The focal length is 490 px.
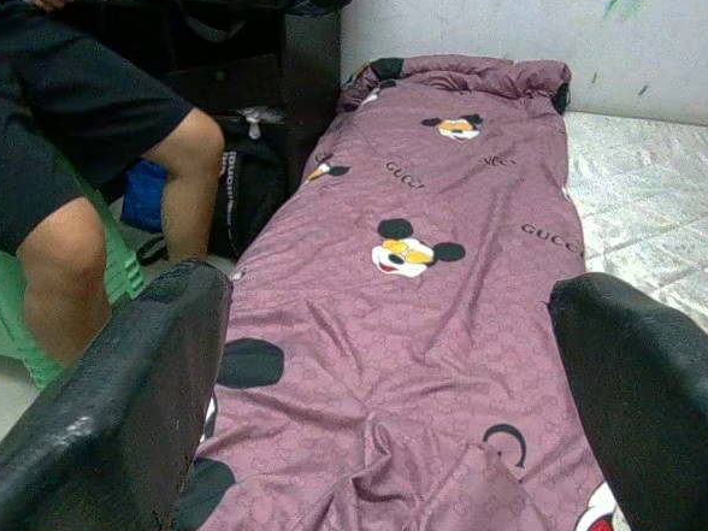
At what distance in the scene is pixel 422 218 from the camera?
78.3cm

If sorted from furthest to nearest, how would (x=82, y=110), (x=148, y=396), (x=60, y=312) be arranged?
(x=82, y=110), (x=60, y=312), (x=148, y=396)

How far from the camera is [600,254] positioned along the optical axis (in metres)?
0.750

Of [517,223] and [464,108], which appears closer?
[517,223]

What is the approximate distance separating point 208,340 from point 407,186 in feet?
2.642

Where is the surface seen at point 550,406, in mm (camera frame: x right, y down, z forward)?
(195, 139, 487)

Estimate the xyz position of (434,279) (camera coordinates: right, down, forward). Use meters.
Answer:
(0.107, 0.019, 0.659)

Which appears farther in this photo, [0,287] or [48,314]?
[0,287]

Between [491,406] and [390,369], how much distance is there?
0.111 m

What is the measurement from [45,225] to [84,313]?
15.0 centimetres

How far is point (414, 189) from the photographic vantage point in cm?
85.6

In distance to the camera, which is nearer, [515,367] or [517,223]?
[515,367]

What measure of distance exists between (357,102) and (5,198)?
89.9 centimetres

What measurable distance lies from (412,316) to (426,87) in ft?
2.644

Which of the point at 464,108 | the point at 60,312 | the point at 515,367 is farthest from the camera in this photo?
the point at 464,108

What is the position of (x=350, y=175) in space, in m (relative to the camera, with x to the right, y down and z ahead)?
(-0.006, -0.164, 0.893)

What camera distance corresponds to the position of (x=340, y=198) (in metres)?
0.832

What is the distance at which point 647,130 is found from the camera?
115.6 centimetres

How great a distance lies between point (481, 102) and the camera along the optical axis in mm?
1158

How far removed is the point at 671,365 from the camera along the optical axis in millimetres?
66

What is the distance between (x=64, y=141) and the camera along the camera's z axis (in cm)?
85.6

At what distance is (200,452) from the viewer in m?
0.444

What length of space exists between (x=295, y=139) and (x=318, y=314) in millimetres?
715
